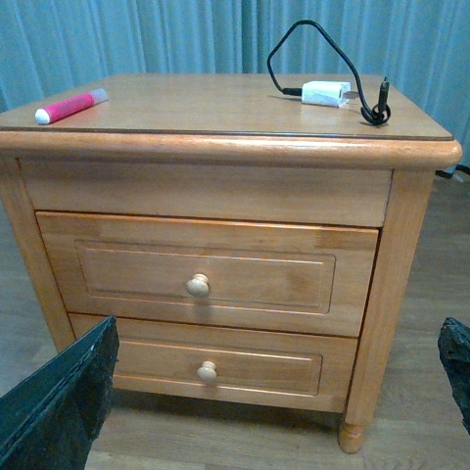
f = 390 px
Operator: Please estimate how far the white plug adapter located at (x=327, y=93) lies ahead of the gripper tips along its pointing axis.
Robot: Approx. 38.9 cm.
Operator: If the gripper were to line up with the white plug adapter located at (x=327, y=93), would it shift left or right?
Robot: Going by the photo, right.
